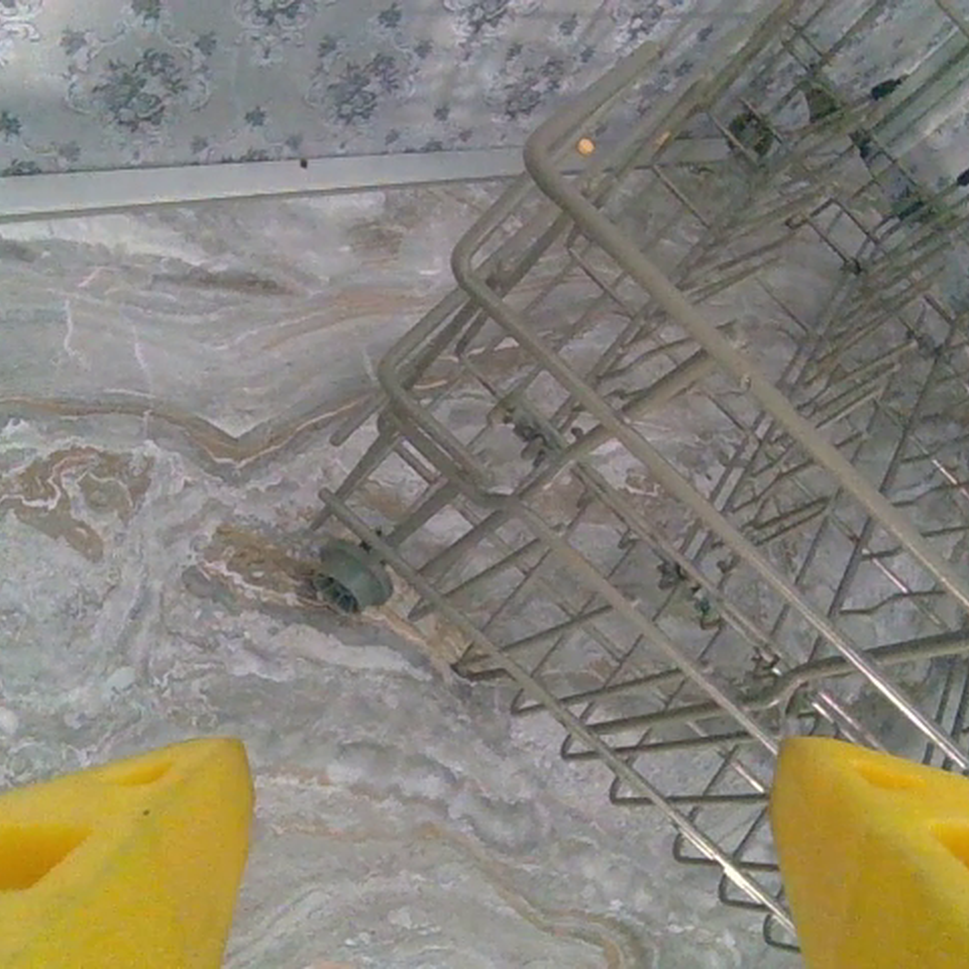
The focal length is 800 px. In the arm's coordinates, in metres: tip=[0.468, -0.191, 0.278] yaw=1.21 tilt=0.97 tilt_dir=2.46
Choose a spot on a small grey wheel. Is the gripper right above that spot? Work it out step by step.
Small grey wheel: at (354, 584)
Where the gripper would land: (238, 840)
Error right in the image ~ 0.028 m
Error up in the image ~ 0.097 m
Image right, in the arm's axes = (cos(yaw), sin(yaw)) = (cos(1.21), sin(1.21)) = (0.353, 0.936)
Image up, in the arm's axes = (-sin(yaw), cos(yaw)) = (-0.936, 0.353)
Move = error right * image right + error up * image up = 0.028 * (0.353, 0.936) + 0.097 * (-0.936, 0.353) = (-0.081, 0.060) m
Goal = tip + move = (0.468, -0.191) + (-0.081, 0.060) = (0.387, -0.131) m
Length of the move = sqrt((-0.081)**2 + 0.060**2) = 0.101 m
Lined up (within 0.02 m)? 0.101 >= 0.02, so no
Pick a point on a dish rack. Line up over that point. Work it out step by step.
Dish rack: at (743, 463)
Where the gripper would land: (238, 840)
Error right in the image ~ 0.275 m
Error up in the image ~ 0.221 m
Image right, in the arm's axes = (cos(yaw), sin(yaw)) = (cos(1.21), sin(1.21)) = (0.353, 0.936)
Image up, in the arm's axes = (-sin(yaw), cos(yaw)) = (-0.936, 0.353)
Move = error right * image right + error up * image up = 0.275 * (0.353, 0.936) + 0.221 * (-0.936, 0.353) = (-0.110, 0.335) m
Goal = tip + move = (0.468, -0.191) + (-0.110, 0.335) = (0.358, 0.144) m
Length of the move = sqrt((-0.110)**2 + 0.335**2) = 0.353 m
Lined up to begin with (within 0.02 m)? 0.353 >= 0.02, so no
